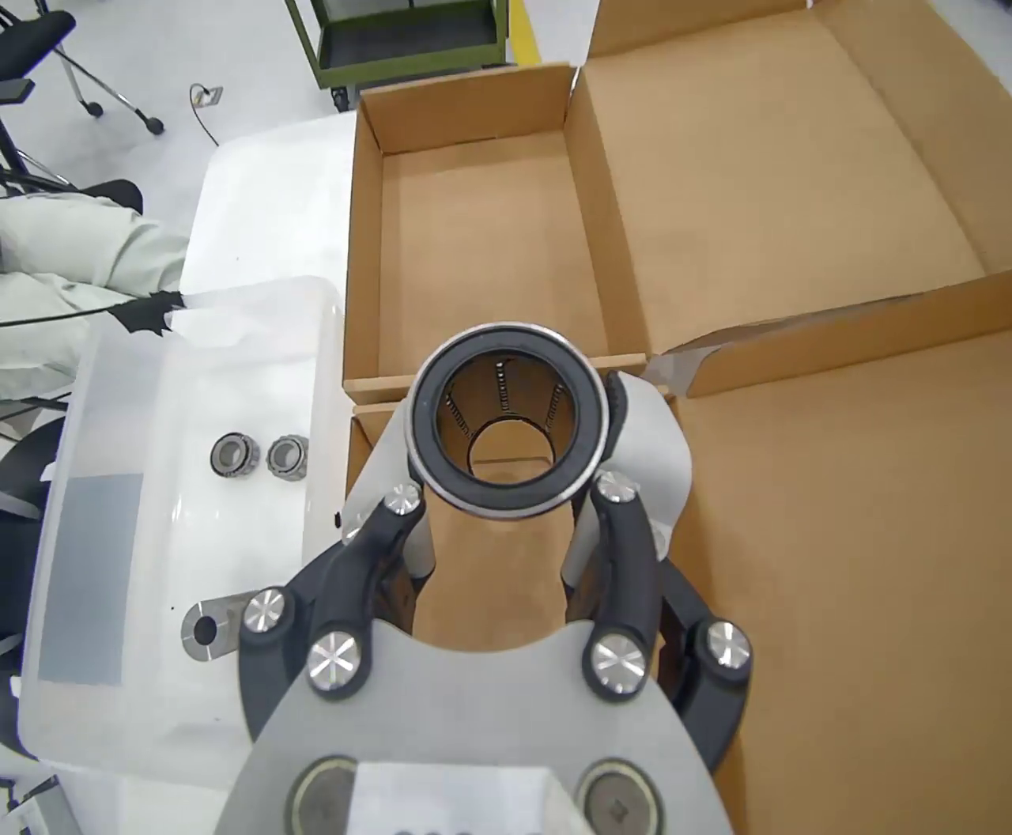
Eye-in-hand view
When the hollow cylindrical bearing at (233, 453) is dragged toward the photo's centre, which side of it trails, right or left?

left

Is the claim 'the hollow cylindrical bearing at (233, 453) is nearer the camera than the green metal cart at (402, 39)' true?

yes

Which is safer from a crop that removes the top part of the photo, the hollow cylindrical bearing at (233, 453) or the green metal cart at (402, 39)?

the hollow cylindrical bearing

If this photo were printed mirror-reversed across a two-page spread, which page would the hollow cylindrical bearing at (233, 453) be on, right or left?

right

